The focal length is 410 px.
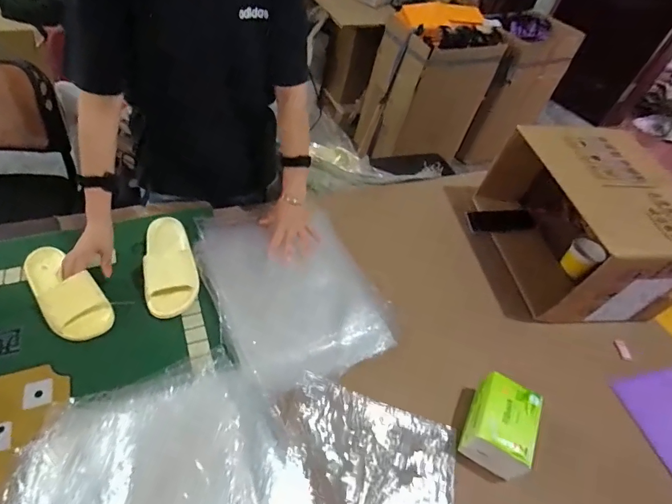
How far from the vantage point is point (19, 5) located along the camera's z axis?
157.9 cm

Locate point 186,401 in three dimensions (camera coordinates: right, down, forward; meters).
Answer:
(-0.243, 0.242, 0.636)

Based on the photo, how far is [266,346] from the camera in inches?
28.62

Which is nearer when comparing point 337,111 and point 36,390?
point 36,390

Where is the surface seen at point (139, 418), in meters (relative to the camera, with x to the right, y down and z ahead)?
(-0.302, 0.256, 0.597)

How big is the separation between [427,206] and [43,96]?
3.675 feet

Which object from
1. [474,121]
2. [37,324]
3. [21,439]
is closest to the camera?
[21,439]

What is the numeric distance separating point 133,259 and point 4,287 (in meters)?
0.242

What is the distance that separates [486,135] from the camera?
2.145 metres

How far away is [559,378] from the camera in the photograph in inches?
31.13

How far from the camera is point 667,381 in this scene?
884mm

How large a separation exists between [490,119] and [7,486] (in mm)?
2225

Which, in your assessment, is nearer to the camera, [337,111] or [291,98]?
[291,98]

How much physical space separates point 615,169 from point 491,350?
17.28 inches

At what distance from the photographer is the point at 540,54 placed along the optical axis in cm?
181.1

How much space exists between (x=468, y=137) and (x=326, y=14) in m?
0.908

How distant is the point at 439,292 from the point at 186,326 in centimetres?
61.2

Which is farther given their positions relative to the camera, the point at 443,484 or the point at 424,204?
the point at 424,204

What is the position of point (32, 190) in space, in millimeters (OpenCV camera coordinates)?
(-933, -188, 1163)

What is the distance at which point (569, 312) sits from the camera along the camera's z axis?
864 millimetres

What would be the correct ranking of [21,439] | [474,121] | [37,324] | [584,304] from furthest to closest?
1. [474,121]
2. [584,304]
3. [37,324]
4. [21,439]

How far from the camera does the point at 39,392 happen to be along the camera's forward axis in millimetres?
624

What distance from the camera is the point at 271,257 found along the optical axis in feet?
2.838
